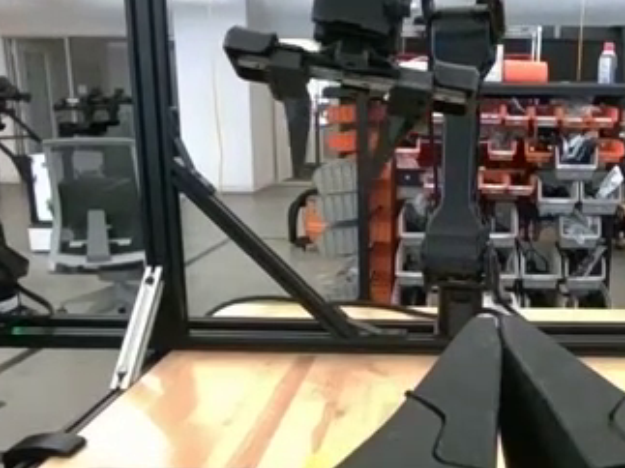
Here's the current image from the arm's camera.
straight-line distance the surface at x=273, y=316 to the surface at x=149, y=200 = 0.219 m
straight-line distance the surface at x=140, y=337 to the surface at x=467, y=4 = 0.531 m
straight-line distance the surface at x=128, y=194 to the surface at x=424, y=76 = 3.033 m
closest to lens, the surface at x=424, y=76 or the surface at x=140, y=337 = the surface at x=424, y=76
